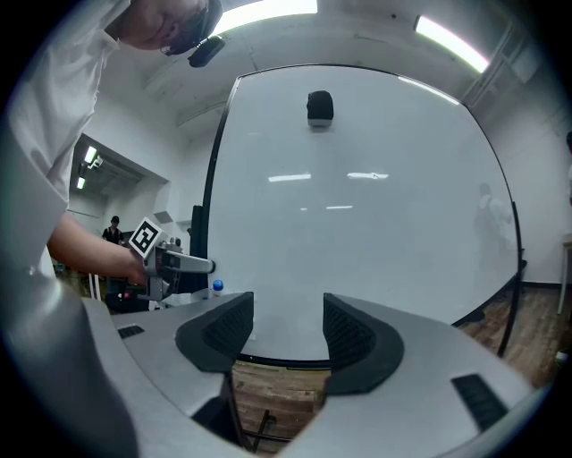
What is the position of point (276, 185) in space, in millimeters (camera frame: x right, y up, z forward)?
(-22, 77, 244)

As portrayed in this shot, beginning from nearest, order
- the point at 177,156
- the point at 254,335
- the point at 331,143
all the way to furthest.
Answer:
1. the point at 254,335
2. the point at 331,143
3. the point at 177,156

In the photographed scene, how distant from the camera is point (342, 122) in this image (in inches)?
9.80

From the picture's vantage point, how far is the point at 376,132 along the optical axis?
234 mm

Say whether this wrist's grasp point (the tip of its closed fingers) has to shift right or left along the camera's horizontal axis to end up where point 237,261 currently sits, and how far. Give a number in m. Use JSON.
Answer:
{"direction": "left", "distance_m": 0.085}

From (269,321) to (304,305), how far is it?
6.9 cm

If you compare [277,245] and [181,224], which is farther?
[181,224]

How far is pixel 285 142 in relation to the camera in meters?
0.258

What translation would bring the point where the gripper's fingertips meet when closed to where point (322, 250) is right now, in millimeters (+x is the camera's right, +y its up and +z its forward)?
(62, 16, 107)

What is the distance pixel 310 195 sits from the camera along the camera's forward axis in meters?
0.231

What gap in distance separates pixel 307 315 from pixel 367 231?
0.562 feet

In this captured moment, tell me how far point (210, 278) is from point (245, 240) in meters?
0.110

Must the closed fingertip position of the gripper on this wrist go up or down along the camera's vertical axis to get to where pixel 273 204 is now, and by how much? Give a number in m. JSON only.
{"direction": "up", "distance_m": 0.094}

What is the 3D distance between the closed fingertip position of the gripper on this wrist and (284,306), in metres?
0.128

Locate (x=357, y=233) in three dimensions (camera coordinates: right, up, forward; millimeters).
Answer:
(114, -10, 210)

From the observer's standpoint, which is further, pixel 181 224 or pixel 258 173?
pixel 181 224

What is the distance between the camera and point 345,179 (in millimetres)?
227

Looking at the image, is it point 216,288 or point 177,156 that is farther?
point 177,156

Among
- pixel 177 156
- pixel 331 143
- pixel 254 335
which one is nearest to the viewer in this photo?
pixel 254 335

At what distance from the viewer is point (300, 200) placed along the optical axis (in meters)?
0.232

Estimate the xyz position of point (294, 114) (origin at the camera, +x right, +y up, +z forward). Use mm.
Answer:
(15, 269, 269)

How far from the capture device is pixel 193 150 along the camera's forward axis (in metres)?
1.970

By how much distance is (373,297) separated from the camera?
0.188m

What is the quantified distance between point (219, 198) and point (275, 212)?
0.129 metres

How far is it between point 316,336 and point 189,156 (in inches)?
115.86

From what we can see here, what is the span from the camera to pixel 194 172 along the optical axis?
1.877 m

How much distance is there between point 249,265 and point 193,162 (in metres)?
2.589
